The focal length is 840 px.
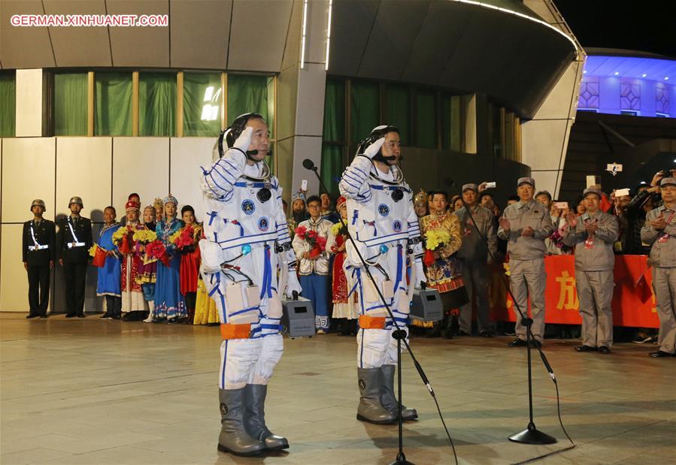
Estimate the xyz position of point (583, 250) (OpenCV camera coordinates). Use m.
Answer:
(3.44, 0.25, 11.79)

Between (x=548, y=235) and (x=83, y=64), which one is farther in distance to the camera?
(x=83, y=64)

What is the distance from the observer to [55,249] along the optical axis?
17.9 metres

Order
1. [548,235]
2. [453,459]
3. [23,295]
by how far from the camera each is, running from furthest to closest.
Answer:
[23,295], [548,235], [453,459]

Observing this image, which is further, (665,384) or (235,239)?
(665,384)

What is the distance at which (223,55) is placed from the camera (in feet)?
62.7

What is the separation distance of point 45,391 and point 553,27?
18.6 metres

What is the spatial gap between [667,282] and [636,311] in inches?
65.9

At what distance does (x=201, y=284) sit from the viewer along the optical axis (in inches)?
616

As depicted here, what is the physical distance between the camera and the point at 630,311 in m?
12.7

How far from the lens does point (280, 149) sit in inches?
767

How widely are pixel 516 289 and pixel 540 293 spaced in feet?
1.23

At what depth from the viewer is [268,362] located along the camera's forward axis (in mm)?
6098

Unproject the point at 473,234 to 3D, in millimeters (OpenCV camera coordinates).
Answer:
(2247, 37, 13945)

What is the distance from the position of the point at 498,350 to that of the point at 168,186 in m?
9.94

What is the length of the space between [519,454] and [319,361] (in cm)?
499

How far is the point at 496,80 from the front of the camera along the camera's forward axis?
2248 cm

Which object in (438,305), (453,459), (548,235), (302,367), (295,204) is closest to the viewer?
(453,459)

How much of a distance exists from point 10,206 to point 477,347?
11912 millimetres

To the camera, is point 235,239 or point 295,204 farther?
point 295,204

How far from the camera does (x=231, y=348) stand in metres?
5.98

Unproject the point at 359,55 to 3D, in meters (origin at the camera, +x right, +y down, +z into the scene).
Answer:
(0.49, -4.10, 19.48)

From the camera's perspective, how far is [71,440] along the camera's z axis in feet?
20.0
